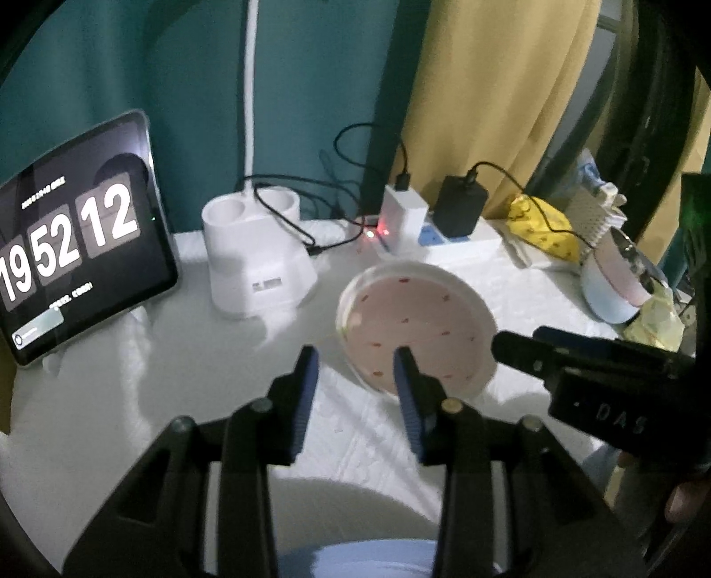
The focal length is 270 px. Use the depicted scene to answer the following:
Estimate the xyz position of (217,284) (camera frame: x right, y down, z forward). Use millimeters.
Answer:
(-129, -2, 238)

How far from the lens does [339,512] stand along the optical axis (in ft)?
0.448

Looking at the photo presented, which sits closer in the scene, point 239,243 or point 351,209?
point 239,243

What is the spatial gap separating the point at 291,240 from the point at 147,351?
0.172 metres

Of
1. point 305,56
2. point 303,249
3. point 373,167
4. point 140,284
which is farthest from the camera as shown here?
point 373,167

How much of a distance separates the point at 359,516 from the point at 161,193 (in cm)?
33.5

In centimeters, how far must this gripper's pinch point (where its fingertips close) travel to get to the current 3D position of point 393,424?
9.3

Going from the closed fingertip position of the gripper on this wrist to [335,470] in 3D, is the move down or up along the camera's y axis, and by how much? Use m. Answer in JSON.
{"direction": "down", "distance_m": 0.092}

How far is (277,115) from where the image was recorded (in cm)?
20.3

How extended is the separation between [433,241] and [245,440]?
282 mm

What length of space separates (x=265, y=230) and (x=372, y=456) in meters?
0.201

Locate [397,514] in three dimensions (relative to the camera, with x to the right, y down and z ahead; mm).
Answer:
(30, 157, 138)

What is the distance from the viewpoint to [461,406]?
0.245 feet

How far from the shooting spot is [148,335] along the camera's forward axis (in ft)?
0.641

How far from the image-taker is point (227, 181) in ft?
0.772

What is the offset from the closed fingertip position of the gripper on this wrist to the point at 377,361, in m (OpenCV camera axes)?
(0.020, 0.025, 0.084)

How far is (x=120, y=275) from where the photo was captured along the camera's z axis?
0.181 meters

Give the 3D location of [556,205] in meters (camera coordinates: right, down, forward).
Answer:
(0.387, -0.156, 0.397)

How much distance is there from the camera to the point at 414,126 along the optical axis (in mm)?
243

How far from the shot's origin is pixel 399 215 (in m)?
0.242

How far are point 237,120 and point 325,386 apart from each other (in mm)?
236

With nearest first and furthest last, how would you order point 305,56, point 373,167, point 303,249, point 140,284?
point 305,56
point 140,284
point 303,249
point 373,167

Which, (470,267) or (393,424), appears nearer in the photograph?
(393,424)

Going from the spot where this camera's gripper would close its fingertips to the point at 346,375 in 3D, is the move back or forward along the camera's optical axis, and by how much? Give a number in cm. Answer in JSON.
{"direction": "forward", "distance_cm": 7.8}

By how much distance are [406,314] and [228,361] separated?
0.159 meters

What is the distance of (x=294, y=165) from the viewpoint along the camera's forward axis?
25.3 cm

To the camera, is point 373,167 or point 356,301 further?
point 373,167
